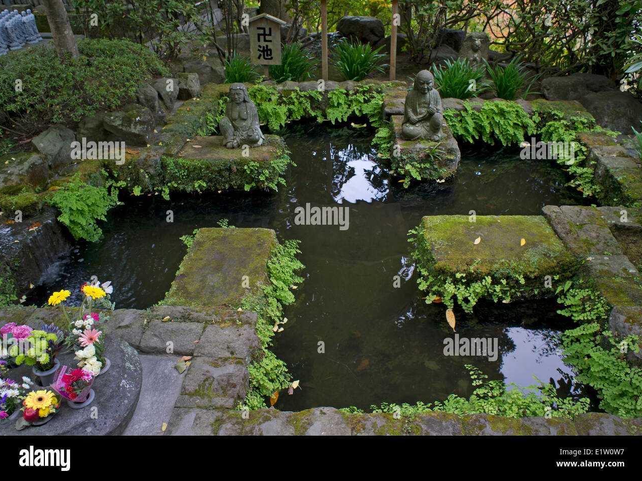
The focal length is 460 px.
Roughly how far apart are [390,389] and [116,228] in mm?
4953

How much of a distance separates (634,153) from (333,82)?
248 inches

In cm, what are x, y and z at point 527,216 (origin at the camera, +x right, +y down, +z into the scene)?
(290, -33, 645)

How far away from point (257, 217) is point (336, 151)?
287 centimetres

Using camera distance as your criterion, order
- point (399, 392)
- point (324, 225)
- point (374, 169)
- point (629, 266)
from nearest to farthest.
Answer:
point (399, 392), point (629, 266), point (324, 225), point (374, 169)

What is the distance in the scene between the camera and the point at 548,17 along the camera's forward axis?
10960 mm

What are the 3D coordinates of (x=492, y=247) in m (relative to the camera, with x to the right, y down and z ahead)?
(2.18, 0.08, 5.83)

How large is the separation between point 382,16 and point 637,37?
33.1 ft

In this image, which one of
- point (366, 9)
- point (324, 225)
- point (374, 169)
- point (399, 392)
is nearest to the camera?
point (399, 392)

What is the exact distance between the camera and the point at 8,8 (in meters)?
12.1

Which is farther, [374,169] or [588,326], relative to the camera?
[374,169]

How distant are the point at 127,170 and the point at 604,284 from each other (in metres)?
7.27

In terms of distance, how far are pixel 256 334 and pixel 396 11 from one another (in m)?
9.07

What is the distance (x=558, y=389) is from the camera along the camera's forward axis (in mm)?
4680

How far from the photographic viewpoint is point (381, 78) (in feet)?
39.6

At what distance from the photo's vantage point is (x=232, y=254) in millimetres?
5889

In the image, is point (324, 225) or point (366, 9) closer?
point (324, 225)

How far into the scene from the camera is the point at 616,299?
197 inches

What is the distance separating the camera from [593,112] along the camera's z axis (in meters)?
9.54

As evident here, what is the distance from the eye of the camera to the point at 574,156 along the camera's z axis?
8.58m

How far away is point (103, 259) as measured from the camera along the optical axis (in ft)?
21.3

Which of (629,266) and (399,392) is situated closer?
(399,392)

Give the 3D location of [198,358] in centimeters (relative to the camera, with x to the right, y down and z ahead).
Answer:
(-118, 115, 444)
